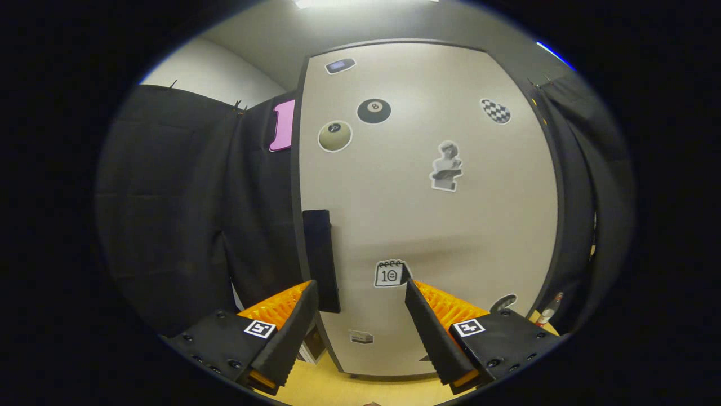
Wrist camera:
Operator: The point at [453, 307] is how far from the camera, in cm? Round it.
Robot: 9 centimetres
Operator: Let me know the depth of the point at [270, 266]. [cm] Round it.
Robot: 65 centimetres
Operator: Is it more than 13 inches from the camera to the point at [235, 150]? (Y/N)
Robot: Y
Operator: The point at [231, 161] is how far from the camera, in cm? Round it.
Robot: 67 centimetres
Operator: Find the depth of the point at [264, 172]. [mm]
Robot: 652 millimetres
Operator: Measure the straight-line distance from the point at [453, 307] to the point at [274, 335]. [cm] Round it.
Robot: 11 centimetres
